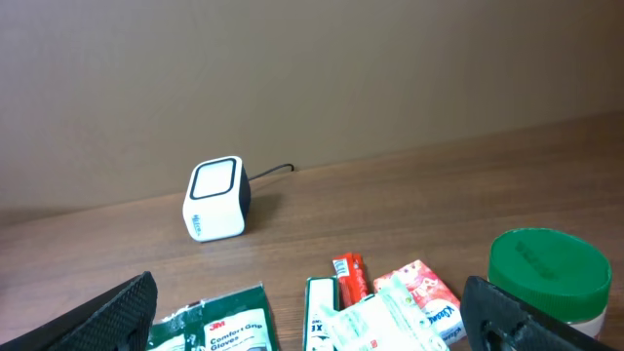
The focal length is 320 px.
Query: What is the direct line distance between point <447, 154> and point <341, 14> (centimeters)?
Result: 29.9
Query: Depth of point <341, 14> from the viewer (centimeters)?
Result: 51.9
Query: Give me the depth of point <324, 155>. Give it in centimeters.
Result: 63.7
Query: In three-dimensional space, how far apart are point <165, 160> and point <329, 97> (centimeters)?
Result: 36.8
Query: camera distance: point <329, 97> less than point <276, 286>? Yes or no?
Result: no
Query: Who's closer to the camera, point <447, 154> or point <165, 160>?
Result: point <447, 154>
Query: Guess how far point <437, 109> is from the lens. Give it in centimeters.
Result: 58.0
